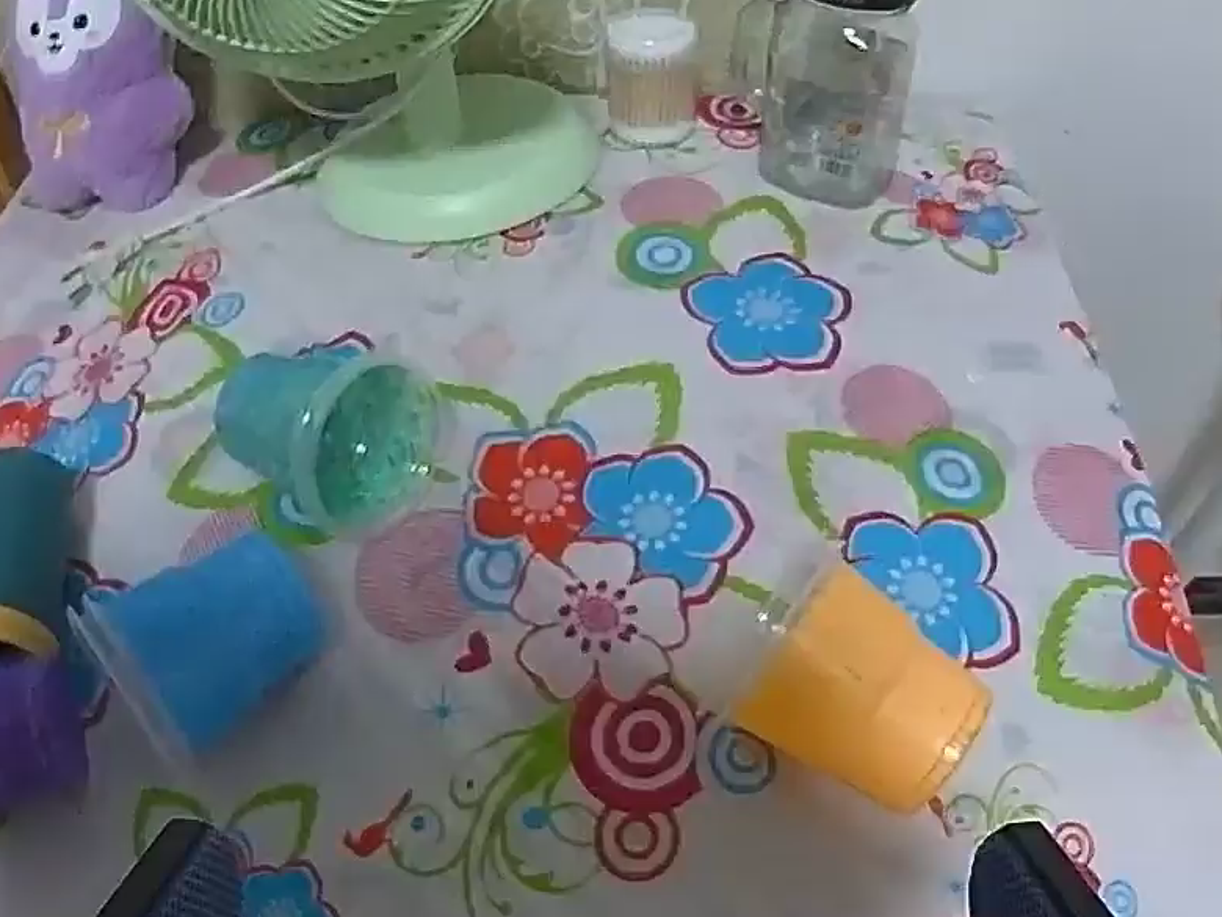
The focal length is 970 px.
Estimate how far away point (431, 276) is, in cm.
50.0
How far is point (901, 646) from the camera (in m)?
0.299
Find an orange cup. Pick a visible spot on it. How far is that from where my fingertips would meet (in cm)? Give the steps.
Where the fingertips would meet: pixel (610, 831), depth ≈ 12.9 cm
Orange cup: pixel (864, 687), depth ≈ 29.2 cm
Ahead = object depth - fingertip depth = 29.2 - 12.9 = 16.3 cm
Right of the fingertips ≈ 8.0 cm
Down from the fingertips ≈ 0.1 cm
Distance = √(ahead² + right² + down²) = √(16.3² + 8.0² + 0.1²) = 18.2 cm
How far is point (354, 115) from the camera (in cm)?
56.1
